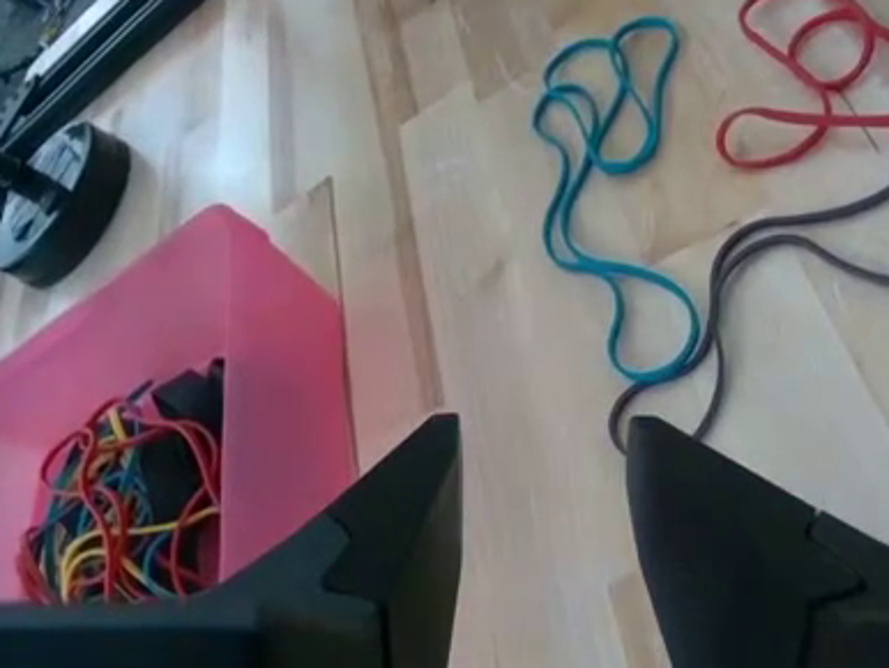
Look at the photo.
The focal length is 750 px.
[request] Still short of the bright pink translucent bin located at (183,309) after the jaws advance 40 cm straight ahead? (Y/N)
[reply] N
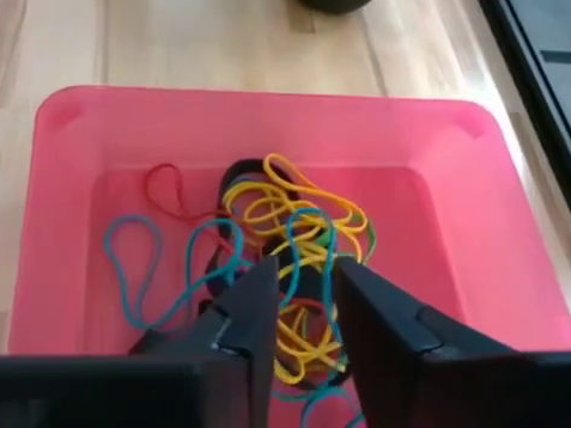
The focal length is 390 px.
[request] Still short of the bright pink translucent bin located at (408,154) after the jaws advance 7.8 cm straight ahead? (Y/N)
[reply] Y
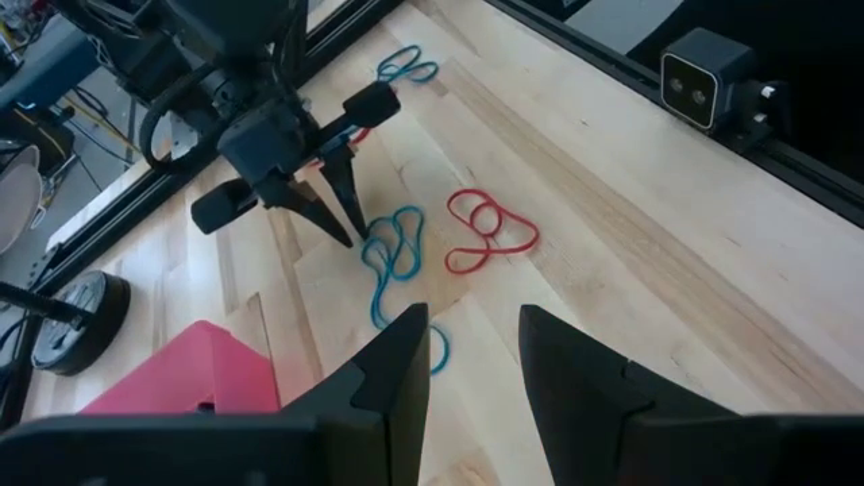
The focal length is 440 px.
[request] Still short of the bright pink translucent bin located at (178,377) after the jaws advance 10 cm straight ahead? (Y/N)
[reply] Y
